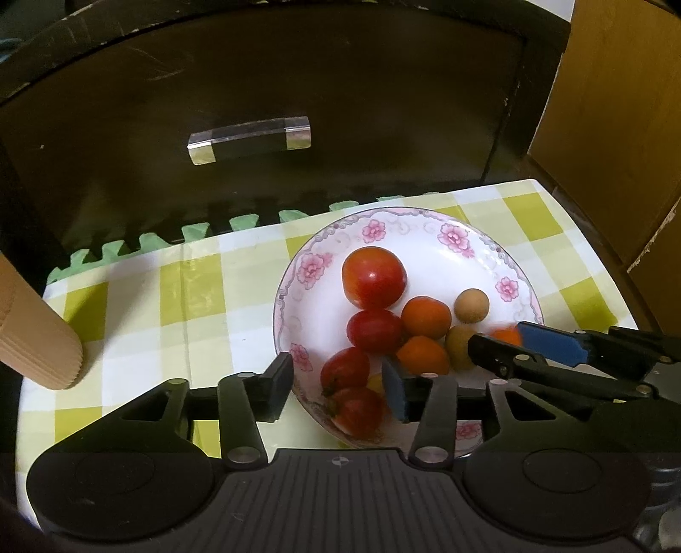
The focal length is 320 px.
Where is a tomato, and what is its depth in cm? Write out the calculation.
Pixel: (374, 277)
Edges: (342, 278), (406, 276)
Apparent size = sqrt((406 - 342)^2 + (278 - 276)^2) = 64 px
Physical size: about 4.2 cm
Distance from the camera = focal length * physical size / apparent size = 320 * 4.2 / 64 = 21.0 cm
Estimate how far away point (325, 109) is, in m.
0.213
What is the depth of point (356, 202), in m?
0.289
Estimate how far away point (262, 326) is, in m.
0.221
